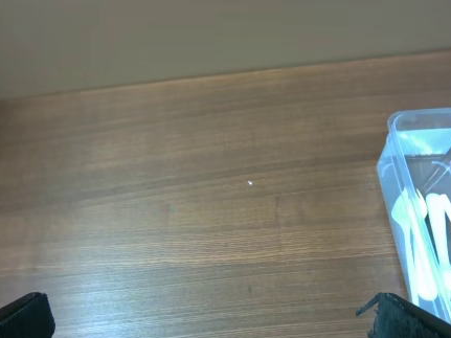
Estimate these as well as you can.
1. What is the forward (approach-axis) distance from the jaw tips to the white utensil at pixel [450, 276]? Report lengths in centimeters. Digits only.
25.8
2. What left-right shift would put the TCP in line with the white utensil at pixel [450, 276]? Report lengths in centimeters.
right 29.3
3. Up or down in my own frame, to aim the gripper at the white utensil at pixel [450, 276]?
down
